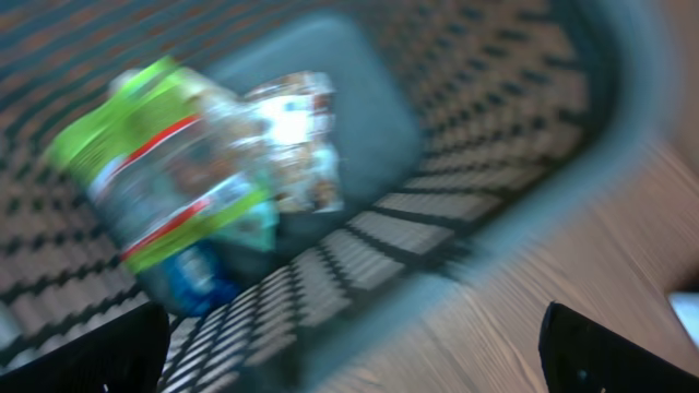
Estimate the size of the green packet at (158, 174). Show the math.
Real span ≈ 17.1 cm
Edge pixels: (106, 101), (203, 237)
Apparent span = √((203 - 106)² + (237 - 101)²) = 167 px
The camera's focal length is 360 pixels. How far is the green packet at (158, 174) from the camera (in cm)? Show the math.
Depth = focal length × real span / apparent span = 360 × 17.1 / 167 = 36.9 cm
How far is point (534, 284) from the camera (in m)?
0.475
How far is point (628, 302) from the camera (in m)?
0.493
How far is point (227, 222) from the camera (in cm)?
34.6
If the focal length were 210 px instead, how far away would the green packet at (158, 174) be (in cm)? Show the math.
Depth = focal length × real span / apparent span = 210 × 17.1 / 167 = 21.5 cm
